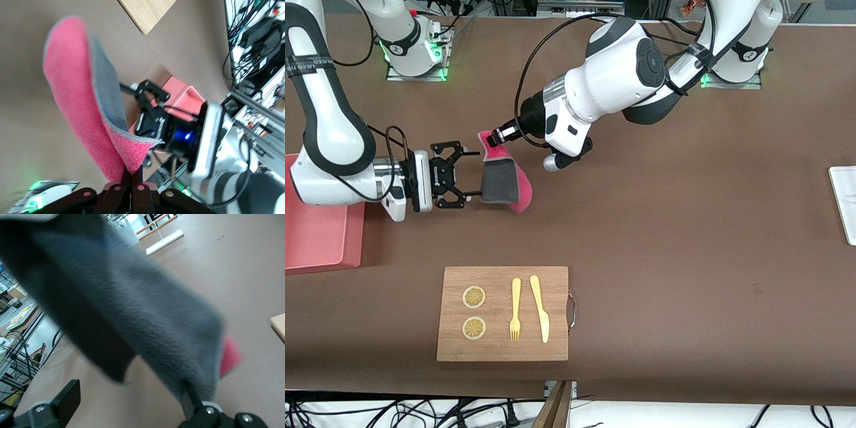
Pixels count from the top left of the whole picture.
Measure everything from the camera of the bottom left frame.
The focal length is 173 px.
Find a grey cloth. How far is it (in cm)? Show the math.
Position in the image: (134, 303)
Opposite edges: (75, 345), (145, 260)
Size in pixels = √((145 − 75)² + (345 − 260)²) = 110 px
Actual size ≈ 10.1 cm
Depth = focal length × actual size / size in pixels = 173 × 10.1 / 110 = 15.9 cm
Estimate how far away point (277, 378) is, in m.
0.282
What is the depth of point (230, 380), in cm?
31.6
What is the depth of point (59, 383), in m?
0.596
